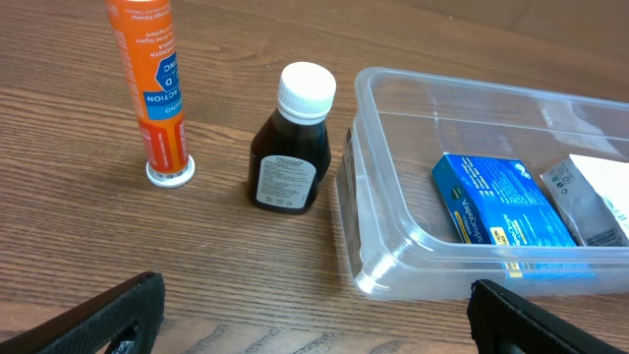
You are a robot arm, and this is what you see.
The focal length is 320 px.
larger camera distance point (x=108, y=143) or point (x=206, y=103): point (x=206, y=103)
point (x=393, y=14) vs point (x=142, y=22) farther: point (x=393, y=14)
point (x=140, y=334) camera depth (cm): 8.4
